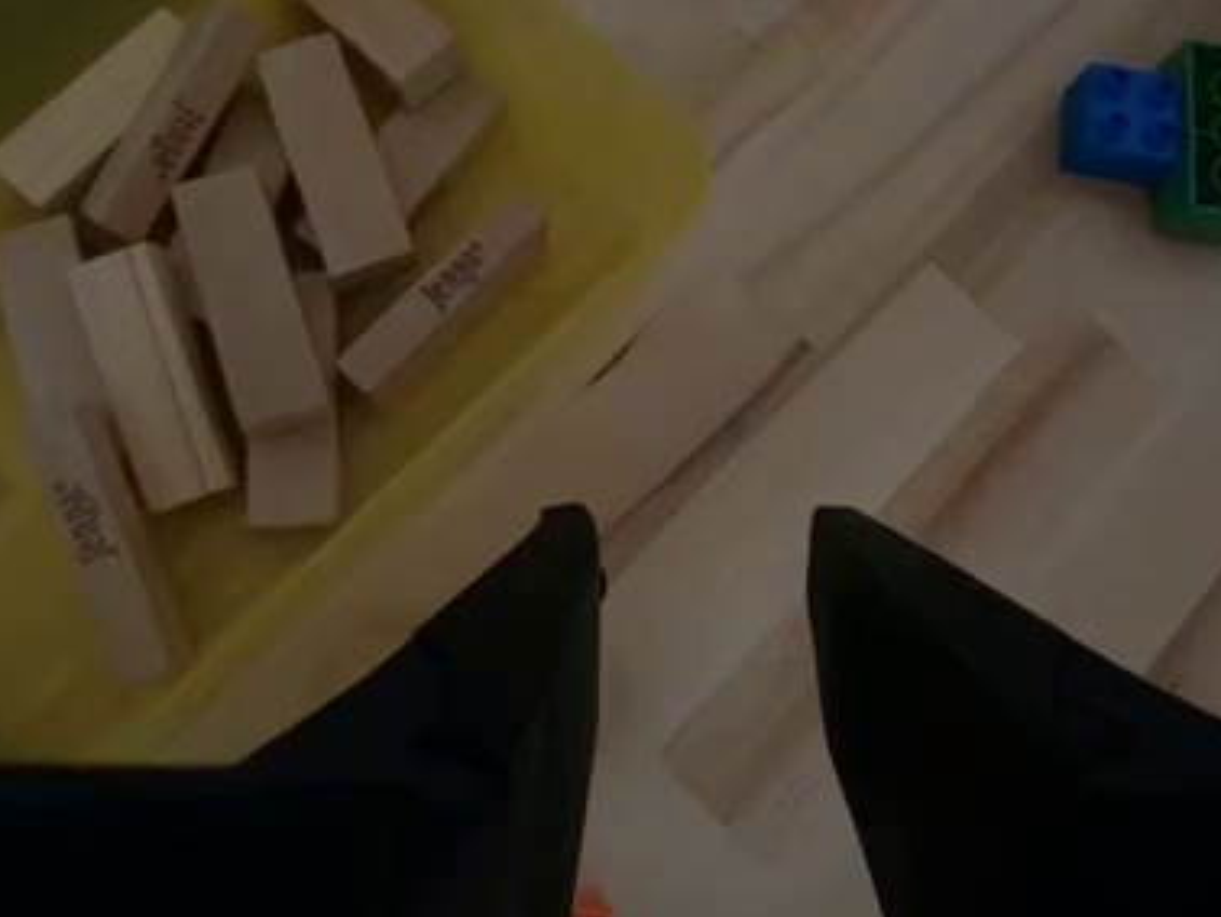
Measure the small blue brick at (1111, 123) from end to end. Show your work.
Physical span ~ 3.7 cm
Edge pixels: (1063, 115), (1178, 134)
Span in the image = sqrt((1178 - 1063)**2 + (134 - 115)**2) = 117 px
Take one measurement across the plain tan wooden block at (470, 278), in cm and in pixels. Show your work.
Physical span ~ 7.4 cm
Edge pixels: (353, 383), (541, 215)
Span in the image = sqrt((541 - 353)**2 + (383 - 215)**2) = 252 px
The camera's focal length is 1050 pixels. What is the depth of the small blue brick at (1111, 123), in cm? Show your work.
Distance from the camera = focal length * physical span / span in the image = 1050 * 3.7 / 117 = 33.2 cm
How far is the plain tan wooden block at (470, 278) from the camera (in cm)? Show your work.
Distance from the camera = focal length * physical span / span in the image = 1050 * 7.4 / 252 = 30.8 cm
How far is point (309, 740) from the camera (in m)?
0.062
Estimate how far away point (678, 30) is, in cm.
36.3
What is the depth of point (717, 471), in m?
0.325
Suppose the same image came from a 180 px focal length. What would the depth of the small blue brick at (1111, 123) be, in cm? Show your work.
Distance from the camera = focal length * physical span / span in the image = 180 * 3.7 / 117 = 5.7 cm
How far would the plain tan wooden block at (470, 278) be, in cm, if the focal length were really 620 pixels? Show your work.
Distance from the camera = focal length * physical span / span in the image = 620 * 7.4 / 252 = 18.2 cm
